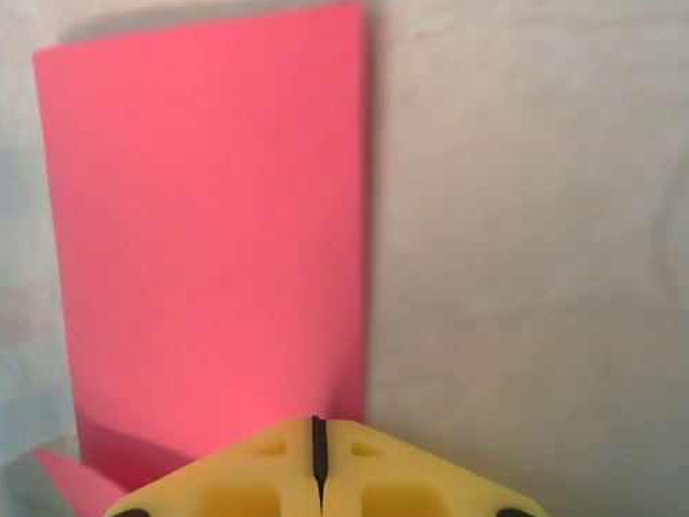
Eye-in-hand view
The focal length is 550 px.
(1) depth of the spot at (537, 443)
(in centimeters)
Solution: 7.6 centimeters
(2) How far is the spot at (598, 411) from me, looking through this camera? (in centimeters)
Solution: 7.0 centimeters
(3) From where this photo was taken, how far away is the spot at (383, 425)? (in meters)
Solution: 0.091 meters
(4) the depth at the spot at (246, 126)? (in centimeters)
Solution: 9.3 centimeters
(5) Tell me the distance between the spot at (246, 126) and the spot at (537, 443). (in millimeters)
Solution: 66 millimeters
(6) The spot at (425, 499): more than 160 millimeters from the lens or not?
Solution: no
